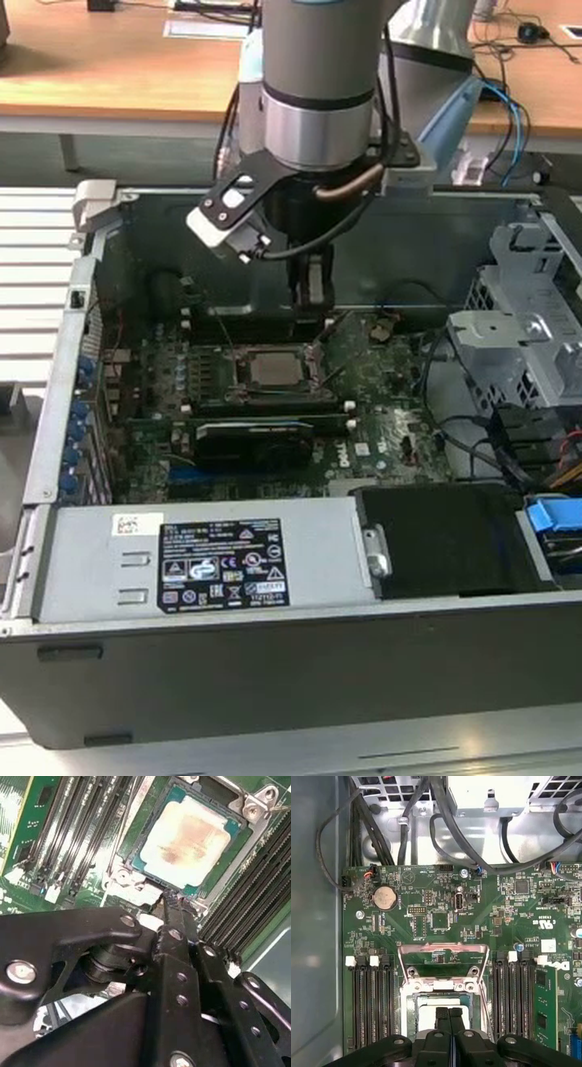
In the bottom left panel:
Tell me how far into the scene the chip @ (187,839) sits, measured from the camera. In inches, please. 7.2 inches.
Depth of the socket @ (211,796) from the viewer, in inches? 6.9 inches.
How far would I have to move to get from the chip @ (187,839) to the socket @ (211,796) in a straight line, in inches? 1.0 inches.
